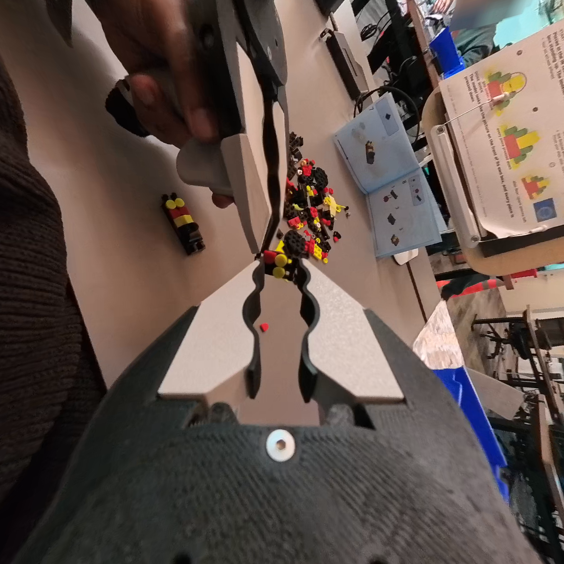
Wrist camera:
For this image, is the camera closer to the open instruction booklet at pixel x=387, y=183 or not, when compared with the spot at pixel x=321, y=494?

No

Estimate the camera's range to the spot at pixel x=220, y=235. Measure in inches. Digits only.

9

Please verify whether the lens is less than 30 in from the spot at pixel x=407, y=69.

No

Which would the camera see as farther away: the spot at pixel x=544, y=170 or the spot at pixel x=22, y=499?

spot at pixel x=544, y=170

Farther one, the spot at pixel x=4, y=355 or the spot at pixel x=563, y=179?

spot at pixel x=563, y=179

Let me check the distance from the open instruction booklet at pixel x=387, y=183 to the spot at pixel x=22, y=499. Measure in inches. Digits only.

22

